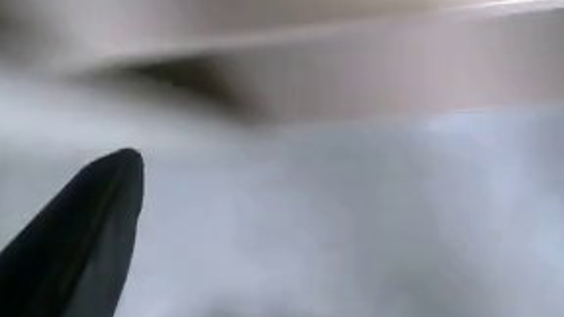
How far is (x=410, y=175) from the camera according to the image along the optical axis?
2.315 ft

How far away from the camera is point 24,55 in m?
0.348

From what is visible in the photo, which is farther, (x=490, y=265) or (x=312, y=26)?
(x=490, y=265)

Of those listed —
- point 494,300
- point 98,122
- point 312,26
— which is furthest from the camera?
point 494,300

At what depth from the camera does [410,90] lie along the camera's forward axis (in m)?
0.599

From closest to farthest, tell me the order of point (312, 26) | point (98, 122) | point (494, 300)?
point (312, 26) < point (98, 122) < point (494, 300)

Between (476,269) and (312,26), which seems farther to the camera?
(476,269)

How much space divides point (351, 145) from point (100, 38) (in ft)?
1.397

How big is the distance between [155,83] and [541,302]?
0.457 metres

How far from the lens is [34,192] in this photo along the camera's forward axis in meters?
0.898

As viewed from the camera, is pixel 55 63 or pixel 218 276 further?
pixel 218 276

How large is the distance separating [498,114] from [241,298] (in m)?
0.368

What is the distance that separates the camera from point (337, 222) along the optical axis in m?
0.734

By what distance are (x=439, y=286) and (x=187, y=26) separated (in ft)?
1.532

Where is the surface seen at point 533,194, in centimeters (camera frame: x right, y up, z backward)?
(26.7, -3.8, -65.5)

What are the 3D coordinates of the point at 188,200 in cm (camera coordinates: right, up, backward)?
(-11.2, -5.3, -80.1)

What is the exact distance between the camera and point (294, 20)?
1.024 ft

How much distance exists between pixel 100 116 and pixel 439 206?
16.35 inches

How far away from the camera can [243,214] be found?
77.5 cm

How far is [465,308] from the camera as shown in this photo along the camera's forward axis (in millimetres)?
674

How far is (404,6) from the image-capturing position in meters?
0.292

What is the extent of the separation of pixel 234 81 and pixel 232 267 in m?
0.243

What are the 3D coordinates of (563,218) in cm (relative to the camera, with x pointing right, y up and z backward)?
(29.4, -6.2, -64.3)
